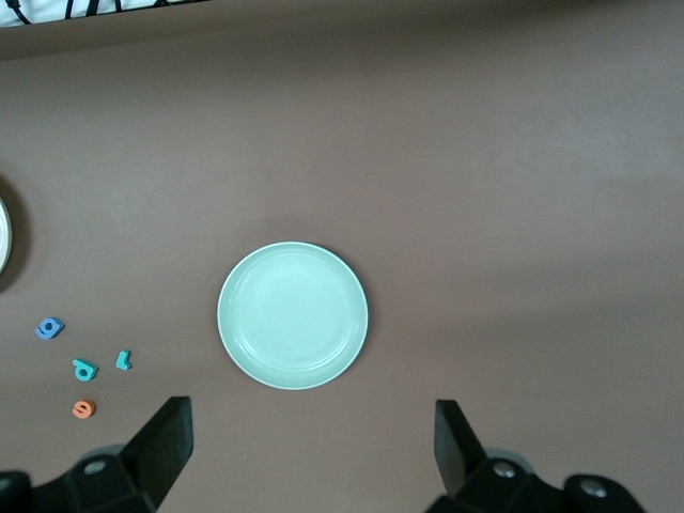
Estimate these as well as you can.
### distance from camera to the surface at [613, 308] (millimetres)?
Approx. 562 millimetres

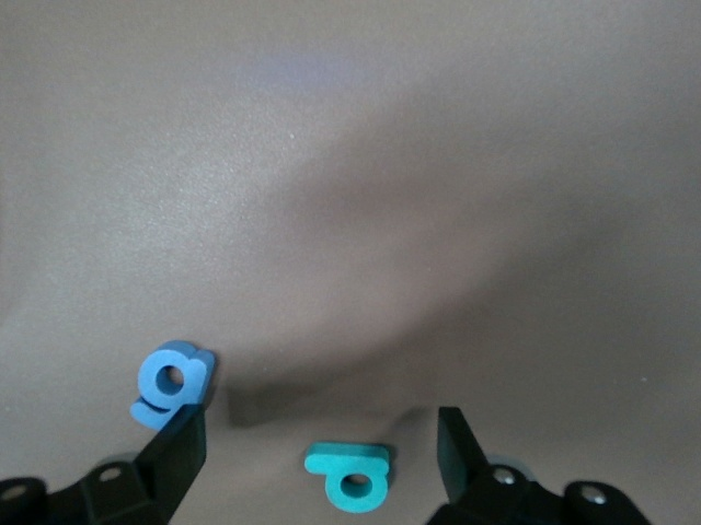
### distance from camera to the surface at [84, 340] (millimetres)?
Approx. 159 millimetres

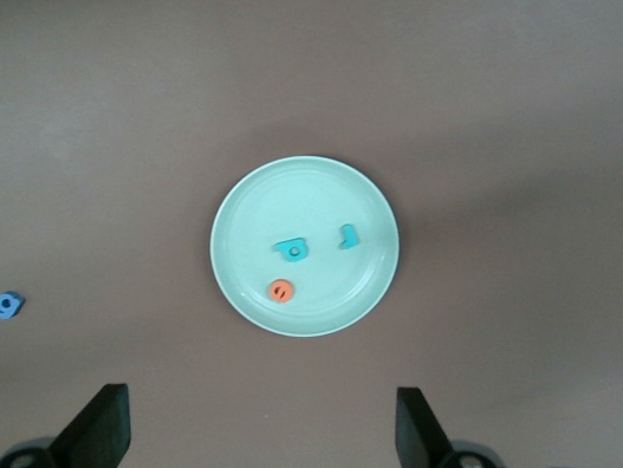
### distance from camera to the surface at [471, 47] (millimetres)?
Approx. 465 millimetres

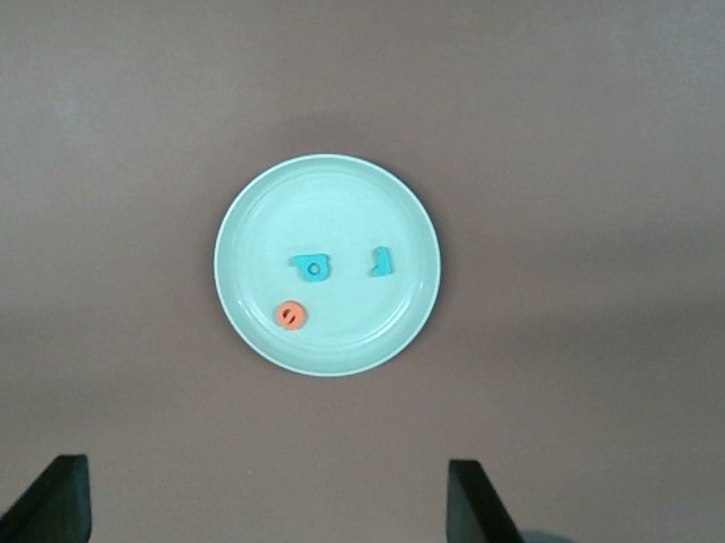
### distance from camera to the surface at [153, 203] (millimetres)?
Approx. 549 millimetres

